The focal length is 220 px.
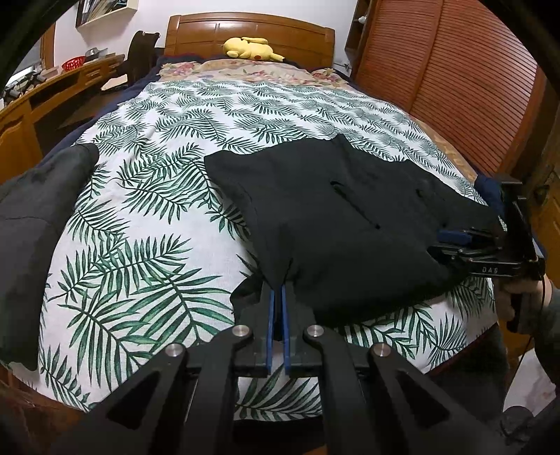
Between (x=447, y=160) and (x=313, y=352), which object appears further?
(x=447, y=160)

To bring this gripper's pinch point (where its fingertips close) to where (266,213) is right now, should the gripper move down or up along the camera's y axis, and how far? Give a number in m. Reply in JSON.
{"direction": "up", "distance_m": 0.052}

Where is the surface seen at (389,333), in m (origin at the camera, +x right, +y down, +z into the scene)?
(0.105, 0.094, 0.168)

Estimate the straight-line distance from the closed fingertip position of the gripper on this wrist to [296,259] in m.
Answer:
0.034

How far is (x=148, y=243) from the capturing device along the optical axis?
19.4 cm

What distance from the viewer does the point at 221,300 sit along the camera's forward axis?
0.157 metres

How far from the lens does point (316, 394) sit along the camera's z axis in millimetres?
130

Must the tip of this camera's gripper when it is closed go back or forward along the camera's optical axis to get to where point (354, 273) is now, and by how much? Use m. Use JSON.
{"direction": "forward", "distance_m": 0.033}

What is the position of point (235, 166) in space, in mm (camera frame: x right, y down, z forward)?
(-57, -89, 276)

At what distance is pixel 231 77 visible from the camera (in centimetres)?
90.7

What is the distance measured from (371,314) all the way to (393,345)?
0.042 m

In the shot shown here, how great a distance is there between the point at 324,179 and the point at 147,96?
2.534ft

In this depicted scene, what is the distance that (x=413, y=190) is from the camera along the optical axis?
0.331m

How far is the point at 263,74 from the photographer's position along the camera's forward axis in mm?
1063

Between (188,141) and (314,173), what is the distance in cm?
24.1

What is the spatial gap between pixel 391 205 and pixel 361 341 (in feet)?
0.646

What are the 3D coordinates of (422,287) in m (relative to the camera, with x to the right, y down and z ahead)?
(0.146, 0.055, 0.176)

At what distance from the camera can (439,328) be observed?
17.4 cm

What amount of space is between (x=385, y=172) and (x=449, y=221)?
0.149m

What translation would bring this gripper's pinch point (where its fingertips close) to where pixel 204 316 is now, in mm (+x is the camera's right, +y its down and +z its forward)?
(-54, 26, 13)

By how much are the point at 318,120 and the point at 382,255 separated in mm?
511

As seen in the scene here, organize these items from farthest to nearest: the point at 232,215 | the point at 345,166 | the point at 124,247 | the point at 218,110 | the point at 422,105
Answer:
the point at 422,105 > the point at 218,110 > the point at 345,166 > the point at 232,215 > the point at 124,247

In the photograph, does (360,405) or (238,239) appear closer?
(360,405)

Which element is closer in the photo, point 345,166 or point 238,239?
point 238,239

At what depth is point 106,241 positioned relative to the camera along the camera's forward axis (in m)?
0.180

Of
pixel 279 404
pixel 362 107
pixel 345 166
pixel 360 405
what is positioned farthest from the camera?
pixel 362 107

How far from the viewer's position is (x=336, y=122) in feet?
1.880
